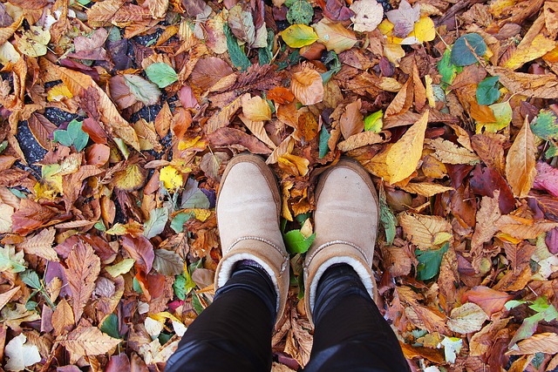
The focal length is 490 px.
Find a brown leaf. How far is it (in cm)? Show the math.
Location: (104, 101)
Edge pixels: (44, 59), (139, 150)
Size in pixels = √((139 − 44)² + (150 − 59)²) = 132 px
Physical size ≈ 21.0 cm
Depth = focal length × physical size ÷ size in pixels = 490 × 21.0 ÷ 132 = 78.0 cm
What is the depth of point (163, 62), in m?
0.781
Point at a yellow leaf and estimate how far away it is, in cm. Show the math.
Location: (521, 162)
Edge pixels: (519, 197), (526, 118)
Size in pixels = √((526 − 519)² + (197 − 118)²) = 79 px
Physical size ≈ 11.9 cm
Depth = focal length × physical size ÷ size in pixels = 490 × 11.9 ÷ 79 = 73.8 cm
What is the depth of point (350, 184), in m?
0.779
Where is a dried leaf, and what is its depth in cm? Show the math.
Location: (82, 275)
Edge pixels: (78, 321), (84, 243)
Size in pixels = √((84 − 78)² + (321 − 243)²) = 78 px
Physical size ≈ 12.6 cm
Depth = focal length × physical size ÷ size in pixels = 490 × 12.6 ÷ 78 = 79.2 cm
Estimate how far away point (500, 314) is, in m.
0.754
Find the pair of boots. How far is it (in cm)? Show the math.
Location: (266, 238)
Edge pixels: (217, 220), (376, 231)
Size in pixels = √((376 − 217)² + (231 − 220)²) = 159 px
Physical size ≈ 25.3 cm
Depth = focal length × physical size ÷ size in pixels = 490 × 25.3 ÷ 159 = 78.0 cm
